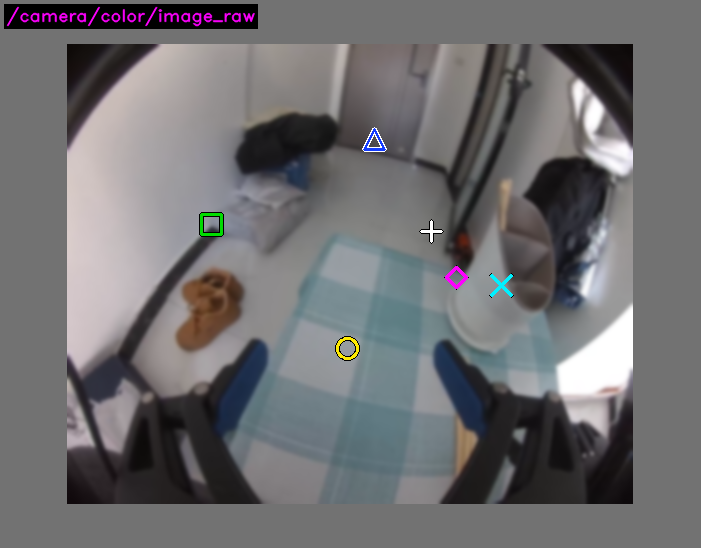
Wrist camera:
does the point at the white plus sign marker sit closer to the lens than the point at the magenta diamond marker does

No.

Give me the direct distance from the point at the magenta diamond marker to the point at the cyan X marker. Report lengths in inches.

About 6.4 inches.

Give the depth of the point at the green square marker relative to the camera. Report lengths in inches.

About 33.3 inches.

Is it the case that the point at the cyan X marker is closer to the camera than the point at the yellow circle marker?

Yes.

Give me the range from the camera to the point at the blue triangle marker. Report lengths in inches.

About 76.8 inches.

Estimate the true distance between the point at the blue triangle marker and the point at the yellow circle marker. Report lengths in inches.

About 93.7 inches.

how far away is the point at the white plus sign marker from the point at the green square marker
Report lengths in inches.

About 46.1 inches.

